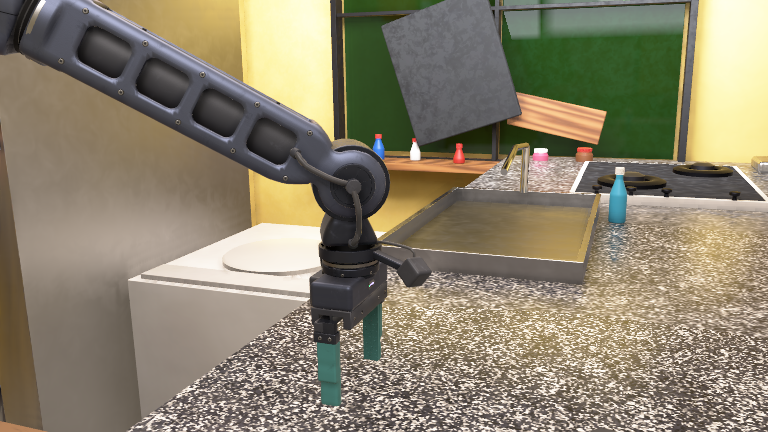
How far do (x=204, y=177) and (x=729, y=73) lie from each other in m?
2.736

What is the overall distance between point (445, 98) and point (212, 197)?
180.2cm

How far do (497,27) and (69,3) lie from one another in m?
3.328

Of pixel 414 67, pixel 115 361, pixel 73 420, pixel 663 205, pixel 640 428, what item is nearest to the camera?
pixel 640 428

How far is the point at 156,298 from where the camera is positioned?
5.965 ft

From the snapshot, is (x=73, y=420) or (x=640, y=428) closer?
(x=640, y=428)

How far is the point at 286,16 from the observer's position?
422.0cm

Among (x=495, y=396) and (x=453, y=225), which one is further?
(x=453, y=225)

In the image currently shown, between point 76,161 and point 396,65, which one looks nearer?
point 76,161

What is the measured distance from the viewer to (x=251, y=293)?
67.48 inches

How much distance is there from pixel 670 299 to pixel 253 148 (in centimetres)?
111.6

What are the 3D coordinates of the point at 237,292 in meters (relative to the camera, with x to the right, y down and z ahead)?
(-0.380, 0.198, 1.723)

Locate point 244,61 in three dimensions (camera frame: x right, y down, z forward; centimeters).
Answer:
(-91.5, -101.4, 435.8)

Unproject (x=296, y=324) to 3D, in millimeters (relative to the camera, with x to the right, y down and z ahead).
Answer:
(-177, 219, 1341)

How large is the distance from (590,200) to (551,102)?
4.419 feet

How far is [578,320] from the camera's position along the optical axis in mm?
1341

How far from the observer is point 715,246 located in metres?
1.870

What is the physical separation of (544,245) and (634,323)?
1.909 feet

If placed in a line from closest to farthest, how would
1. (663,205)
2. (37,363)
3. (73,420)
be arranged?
(37,363), (73,420), (663,205)

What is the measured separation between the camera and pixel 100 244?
6.015 feet

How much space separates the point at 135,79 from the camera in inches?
24.77

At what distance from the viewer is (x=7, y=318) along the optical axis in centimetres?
164.7

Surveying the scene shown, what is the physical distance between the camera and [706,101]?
349.8 cm
